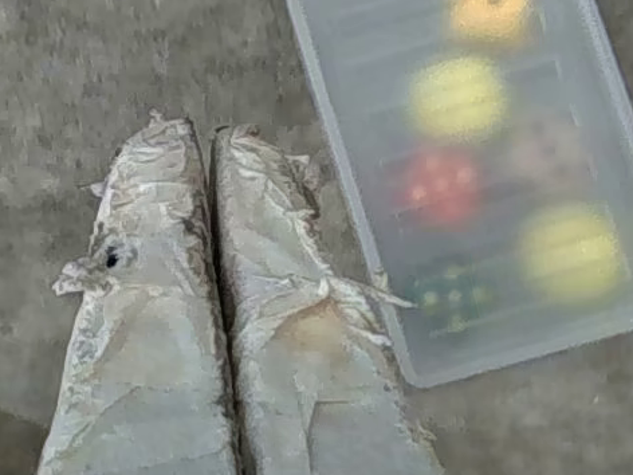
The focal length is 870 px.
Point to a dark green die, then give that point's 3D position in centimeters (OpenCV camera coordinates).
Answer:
(455, 297), at (8.6, 3.9, 59.6)

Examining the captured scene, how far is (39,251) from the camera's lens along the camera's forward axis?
0.607 meters

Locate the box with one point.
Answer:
(327, 66)

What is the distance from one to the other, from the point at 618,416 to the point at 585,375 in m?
0.037

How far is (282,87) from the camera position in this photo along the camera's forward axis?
63.8 centimetres

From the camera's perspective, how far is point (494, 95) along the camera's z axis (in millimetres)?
600

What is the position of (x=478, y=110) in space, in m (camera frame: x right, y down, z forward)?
(0.102, -0.084, 0.599)

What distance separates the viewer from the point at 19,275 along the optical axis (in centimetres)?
60.4

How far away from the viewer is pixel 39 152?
0.609 m

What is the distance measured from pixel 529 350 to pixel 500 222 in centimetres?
8.4

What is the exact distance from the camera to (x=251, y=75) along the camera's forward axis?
63.5 centimetres

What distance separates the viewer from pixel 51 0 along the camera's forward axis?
0.615m

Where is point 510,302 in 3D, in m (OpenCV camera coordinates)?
(0.121, 0.042, 0.600)

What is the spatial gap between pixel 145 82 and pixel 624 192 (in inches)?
12.95

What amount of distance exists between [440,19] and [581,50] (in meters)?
0.089

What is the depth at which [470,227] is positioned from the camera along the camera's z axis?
0.599m

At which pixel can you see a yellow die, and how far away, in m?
(488, 3), 0.599 m

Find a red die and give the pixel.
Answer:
[439,187]
